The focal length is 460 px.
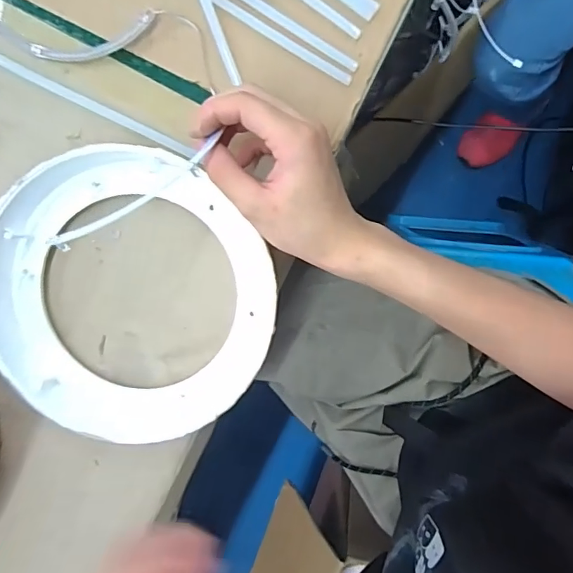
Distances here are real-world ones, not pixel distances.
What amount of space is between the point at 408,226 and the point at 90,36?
0.67m

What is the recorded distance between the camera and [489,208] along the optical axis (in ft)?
3.38

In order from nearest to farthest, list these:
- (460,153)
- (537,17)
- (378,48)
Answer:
(378,48) < (537,17) < (460,153)

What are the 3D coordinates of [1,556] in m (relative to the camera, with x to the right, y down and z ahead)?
(-0.234, 0.227, 0.436)

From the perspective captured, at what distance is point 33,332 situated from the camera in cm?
39.5

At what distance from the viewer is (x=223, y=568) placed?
3.894ft

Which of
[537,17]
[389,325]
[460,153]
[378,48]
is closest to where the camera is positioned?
[378,48]

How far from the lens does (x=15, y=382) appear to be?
1.268 feet

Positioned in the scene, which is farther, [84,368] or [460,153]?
[460,153]

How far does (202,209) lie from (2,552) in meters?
0.34

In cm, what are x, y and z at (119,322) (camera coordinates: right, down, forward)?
(-13.1, 2.9, 40.4)

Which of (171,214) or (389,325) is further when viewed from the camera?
(389,325)

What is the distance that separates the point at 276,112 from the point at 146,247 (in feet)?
0.54

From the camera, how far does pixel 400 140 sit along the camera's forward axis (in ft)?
2.54

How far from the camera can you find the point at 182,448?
406mm

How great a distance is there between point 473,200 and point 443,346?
778mm

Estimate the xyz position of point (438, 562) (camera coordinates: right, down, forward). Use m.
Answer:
(0.103, 0.184, 0.300)

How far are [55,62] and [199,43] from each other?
0.360 feet

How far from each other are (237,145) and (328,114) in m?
0.07

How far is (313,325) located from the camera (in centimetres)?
44.1

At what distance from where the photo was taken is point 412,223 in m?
0.91

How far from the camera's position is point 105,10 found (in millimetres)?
365

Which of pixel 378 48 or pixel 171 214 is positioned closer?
pixel 378 48
